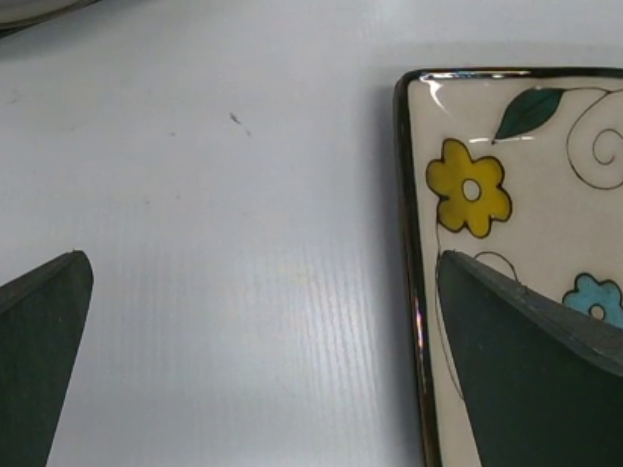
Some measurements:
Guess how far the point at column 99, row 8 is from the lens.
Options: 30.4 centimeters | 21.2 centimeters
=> 30.4 centimeters
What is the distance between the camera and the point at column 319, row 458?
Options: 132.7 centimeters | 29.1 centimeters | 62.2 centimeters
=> 29.1 centimeters
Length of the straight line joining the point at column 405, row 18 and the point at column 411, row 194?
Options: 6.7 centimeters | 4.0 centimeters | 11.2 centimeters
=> 11.2 centimeters
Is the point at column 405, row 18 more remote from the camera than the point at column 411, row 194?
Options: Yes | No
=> Yes
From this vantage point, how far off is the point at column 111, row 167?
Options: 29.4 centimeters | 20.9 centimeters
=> 29.4 centimeters
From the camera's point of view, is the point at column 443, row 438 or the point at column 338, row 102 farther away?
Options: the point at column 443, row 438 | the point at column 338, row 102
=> the point at column 338, row 102
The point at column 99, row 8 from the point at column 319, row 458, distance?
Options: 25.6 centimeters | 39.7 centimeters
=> 25.6 centimeters
